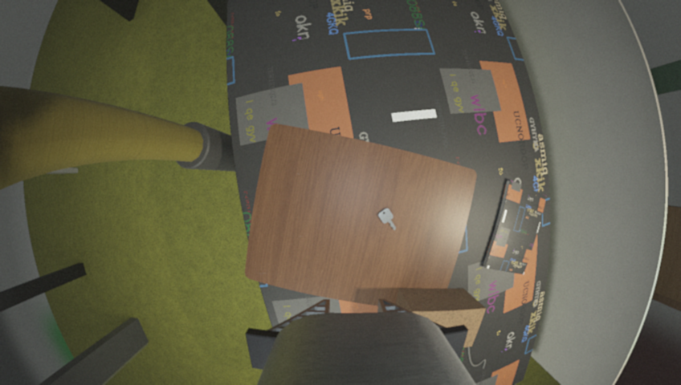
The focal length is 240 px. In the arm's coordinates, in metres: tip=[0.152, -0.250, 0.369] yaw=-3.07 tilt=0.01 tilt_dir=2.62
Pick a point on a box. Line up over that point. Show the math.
Box: pixel (444, 307)
Going straight down, the gripper lands at: (343, 224)
Error right in the image ≈ 0.168 m
Error up in the image ≈ -0.130 m
Image right, in the arm's axes = (cos(yaw), sin(yaw)) = (cos(-3.07), sin(-3.07)) = (-0.997, -0.072)
Image up, in the arm's axes = (-sin(yaw), cos(yaw)) = (0.072, -0.997)
Move = error right × image right + error up × image up = 0.168 × (-0.997, -0.072) + (-0.130) × (0.072, -0.997) = (-0.177, 0.118) m
New position = tip + move = (0.152, -0.250) + (-0.177, 0.118) = (-0.025, -0.132) m
Length of the move = √((-0.177)² + 0.118²) = 0.213 m
Already lined up (within 0.02 m)? 0.213 ≥ 0.02, so no
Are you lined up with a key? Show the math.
Key: pixel (386, 217)
Going straight down, the gripper lands at: (343, 224)
Error right in the image ≈ 0.074 m
Error up in the image ≈ 0.012 m
Image right, in the arm's axes = (cos(yaw), sin(yaw)) = (cos(-3.07), sin(-3.07)) = (-0.997, -0.072)
Image up, in the arm's axes = (-sin(yaw), cos(yaw)) = (0.072, -0.997)
Move = error right × image right + error up × image up = 0.074 × (-0.997, -0.072) + 0.012 × (0.072, -0.997) = (-0.073, -0.017) m
New position = tip + move = (0.152, -0.250) + (-0.073, -0.017) = (0.079, -0.267) m
Length of the move = √((-0.073)² + (-0.017)²) = 0.075 m
Lined up (within 0.02 m)? 0.075 ≥ 0.02, so no
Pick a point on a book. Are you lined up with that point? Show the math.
Book: pixel (515, 228)
Going straight down, the gripper lands at: (343, 224)
Error right in the image ≈ 0.357 m
Error up in the image ≈ -0.016 m
Image right, in the arm's axes = (cos(yaw), sin(yaw)) = (cos(-3.07), sin(-3.07)) = (-0.997, -0.072)
Image up, in the arm's axes = (-sin(yaw), cos(yaw)) = (0.072, -0.997)
Move = error right × image right + error up × image up = 0.357 × (-0.997, -0.072) + (-0.016) × (0.072, -0.997) = (-0.357, -0.010) m
New position = tip + move = (0.152, -0.250) + (-0.357, -0.010) = (-0.205, -0.260) m
Length of the move = √((-0.357)² + (-0.010)²) = 0.357 m
Lined up (within 0.02 m)? 0.357 ≥ 0.02, so no
